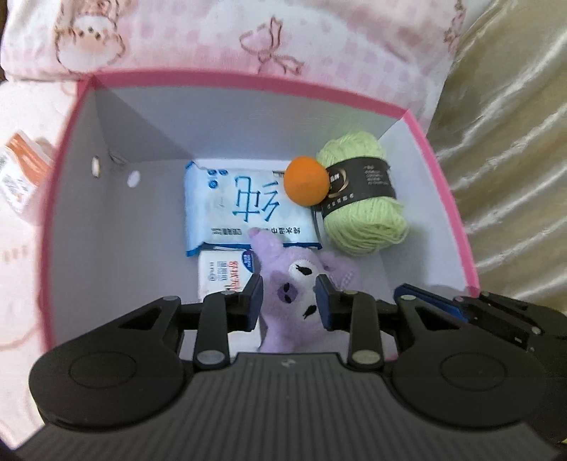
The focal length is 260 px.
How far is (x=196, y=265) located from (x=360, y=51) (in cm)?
26.9

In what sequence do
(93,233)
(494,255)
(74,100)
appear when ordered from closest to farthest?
1. (74,100)
2. (93,233)
3. (494,255)

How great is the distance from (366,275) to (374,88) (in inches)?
8.09

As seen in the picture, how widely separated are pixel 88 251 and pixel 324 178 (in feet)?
0.64

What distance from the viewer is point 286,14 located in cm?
20.8

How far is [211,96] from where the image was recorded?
176 millimetres

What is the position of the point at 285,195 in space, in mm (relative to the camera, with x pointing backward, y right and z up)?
(-237, -1, 21)

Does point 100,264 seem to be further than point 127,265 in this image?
No

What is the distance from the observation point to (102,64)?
20.7 centimetres

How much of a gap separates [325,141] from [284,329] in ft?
0.59

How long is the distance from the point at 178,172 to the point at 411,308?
222 mm

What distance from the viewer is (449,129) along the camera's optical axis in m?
0.53

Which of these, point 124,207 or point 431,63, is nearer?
point 124,207

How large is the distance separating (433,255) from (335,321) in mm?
165

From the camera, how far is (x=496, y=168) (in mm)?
458

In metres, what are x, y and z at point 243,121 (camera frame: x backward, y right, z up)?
(-0.211, -0.036, 0.081)

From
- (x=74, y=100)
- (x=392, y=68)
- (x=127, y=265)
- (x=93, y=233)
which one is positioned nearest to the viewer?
(x=74, y=100)

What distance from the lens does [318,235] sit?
0.809 ft

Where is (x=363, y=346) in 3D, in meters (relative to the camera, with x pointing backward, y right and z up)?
(-0.065, 0.021, -0.036)

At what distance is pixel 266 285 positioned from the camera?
19.4 cm

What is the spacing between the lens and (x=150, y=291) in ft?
0.60

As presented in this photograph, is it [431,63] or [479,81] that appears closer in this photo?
[431,63]

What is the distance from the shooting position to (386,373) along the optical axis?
0.06 meters
